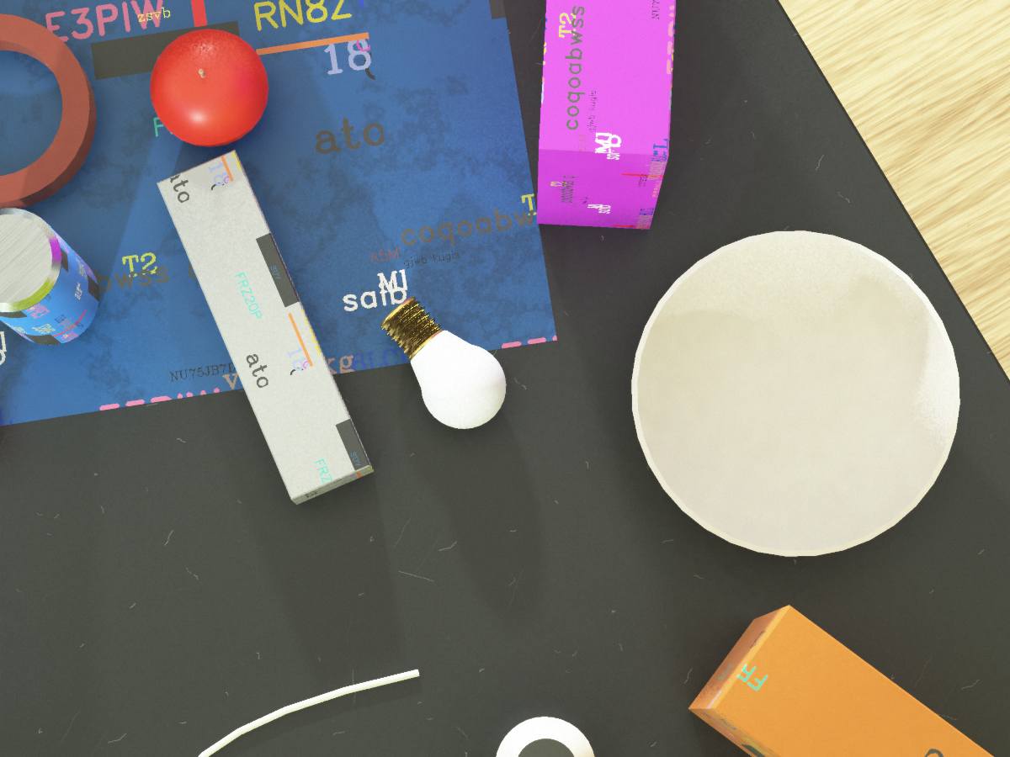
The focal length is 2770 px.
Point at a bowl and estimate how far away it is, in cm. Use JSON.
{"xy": [795, 394], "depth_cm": 150.8}
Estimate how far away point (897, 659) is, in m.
1.494
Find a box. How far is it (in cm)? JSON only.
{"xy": [265, 327], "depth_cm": 148.1}
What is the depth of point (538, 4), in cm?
153.9
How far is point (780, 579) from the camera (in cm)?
150.0
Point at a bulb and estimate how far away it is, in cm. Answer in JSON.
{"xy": [448, 367], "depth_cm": 147.1}
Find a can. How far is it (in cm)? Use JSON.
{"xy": [43, 281], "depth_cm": 138.6}
